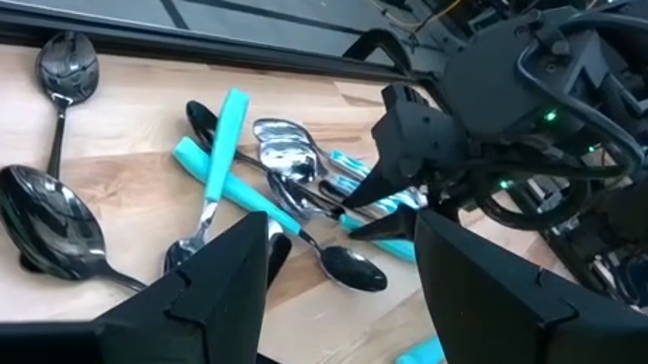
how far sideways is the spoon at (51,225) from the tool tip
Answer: 13.0 cm to the left
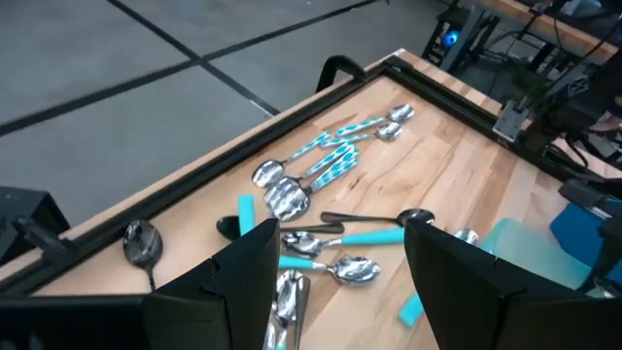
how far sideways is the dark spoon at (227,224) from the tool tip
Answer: 11.6 cm to the left
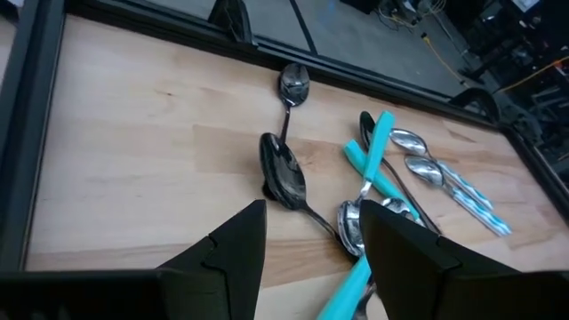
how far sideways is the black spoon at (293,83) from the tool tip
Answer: 0.4 cm to the left
